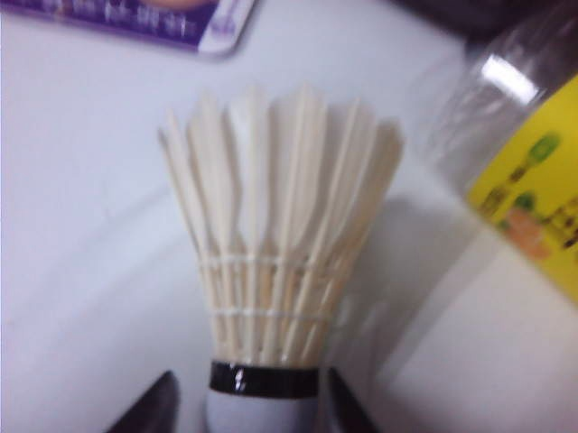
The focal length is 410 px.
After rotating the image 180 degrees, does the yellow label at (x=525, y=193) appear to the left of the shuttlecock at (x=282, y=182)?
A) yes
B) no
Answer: A)
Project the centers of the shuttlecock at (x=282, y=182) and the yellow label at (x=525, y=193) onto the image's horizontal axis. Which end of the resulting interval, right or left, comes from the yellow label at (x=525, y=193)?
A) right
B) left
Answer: A)
